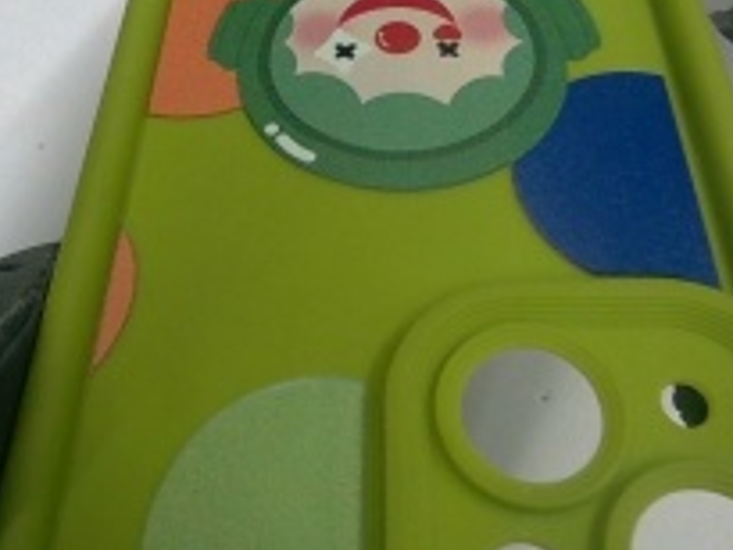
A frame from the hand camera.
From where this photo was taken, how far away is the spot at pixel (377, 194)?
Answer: 7.7cm
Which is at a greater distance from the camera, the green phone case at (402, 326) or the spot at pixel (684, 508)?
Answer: The spot at pixel (684, 508)
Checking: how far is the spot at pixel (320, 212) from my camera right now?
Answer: 7.6cm
